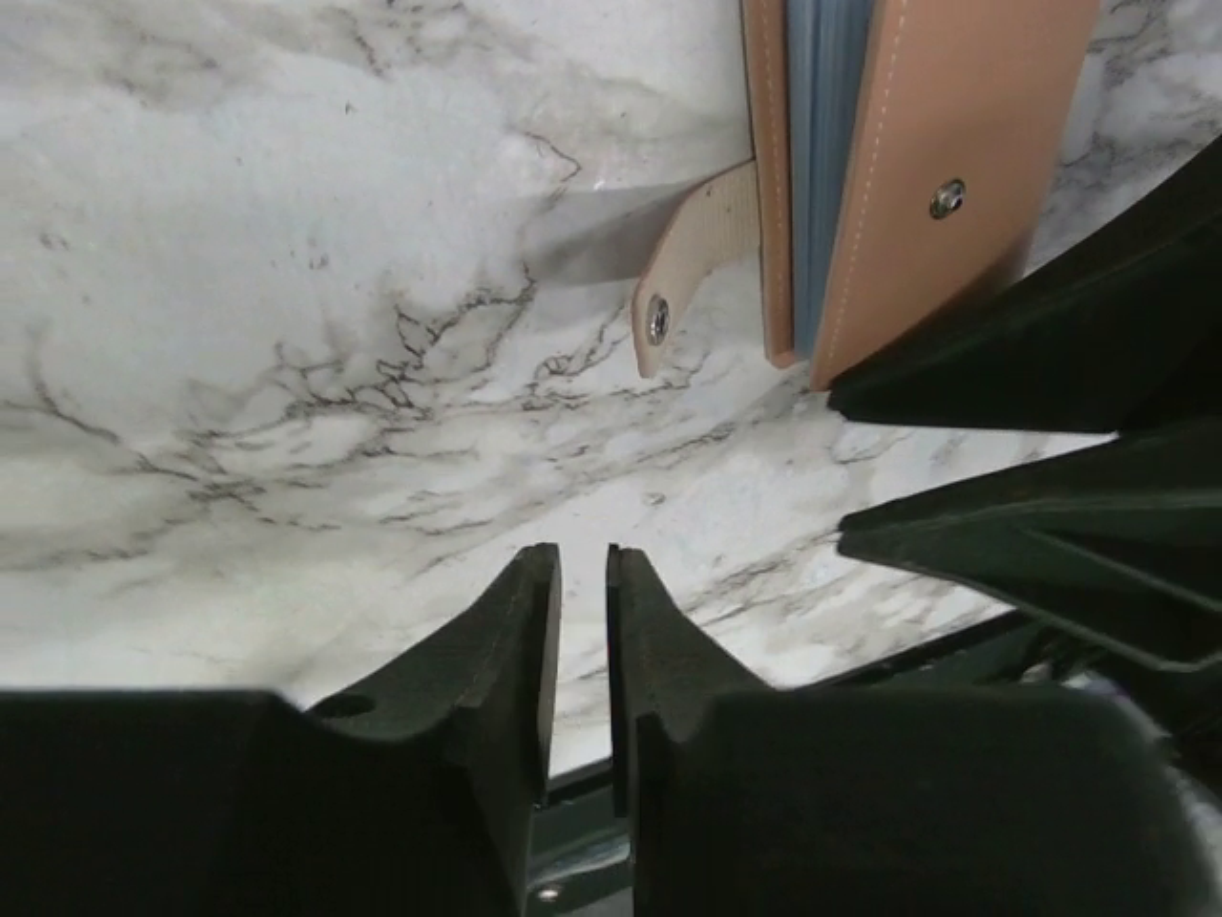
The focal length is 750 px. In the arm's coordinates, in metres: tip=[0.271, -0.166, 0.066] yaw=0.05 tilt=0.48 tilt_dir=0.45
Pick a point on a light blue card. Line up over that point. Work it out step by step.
Light blue card: at (831, 134)
Where the gripper would land: (499, 422)
Error right in the image ≈ 0.072 m
Error up in the image ≈ 0.064 m
Image right, in the arm's axes = (cos(yaw), sin(yaw)) = (cos(0.05), sin(0.05)) = (0.999, 0.050)
Image up, in the arm's axes = (-sin(yaw), cos(yaw)) = (-0.050, 0.999)
Move = error right × image right + error up × image up = 0.072 × (0.999, 0.050) + 0.064 × (-0.050, 0.999) = (0.069, 0.068) m
Goal = tip + move = (0.271, -0.166) + (0.069, 0.068) = (0.340, -0.098) m
Distance to move = √(0.069² + 0.068²) = 0.097 m
Lined up before moving (within 0.02 m)? 0.097 ≥ 0.02, so no
